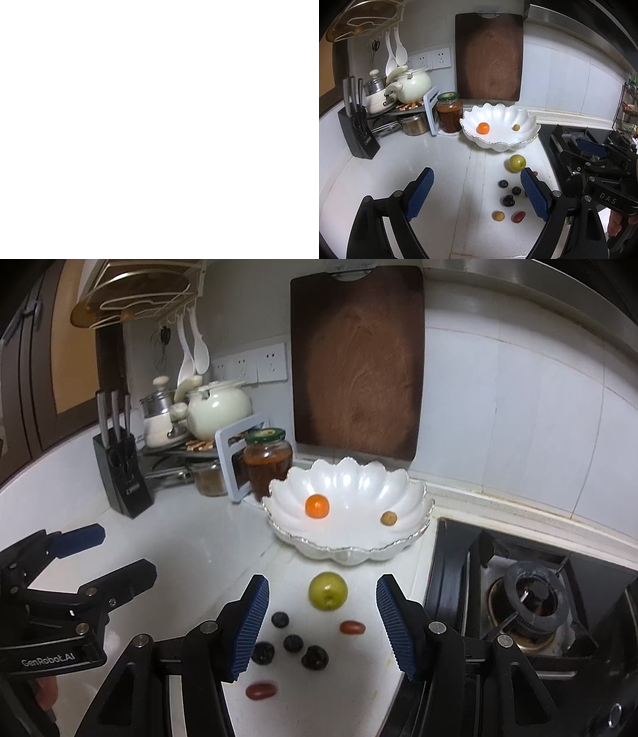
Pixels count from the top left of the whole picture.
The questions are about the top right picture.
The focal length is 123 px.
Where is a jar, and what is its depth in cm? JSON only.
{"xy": [449, 111], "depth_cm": 41.4}
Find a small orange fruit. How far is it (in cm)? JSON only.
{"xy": [483, 128], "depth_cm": 43.6}
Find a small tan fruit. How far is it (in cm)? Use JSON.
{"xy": [516, 127], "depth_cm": 45.4}
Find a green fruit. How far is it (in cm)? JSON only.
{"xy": [517, 163], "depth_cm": 29.6}
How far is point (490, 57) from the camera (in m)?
0.405
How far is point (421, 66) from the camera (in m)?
0.456
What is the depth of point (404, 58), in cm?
35.3
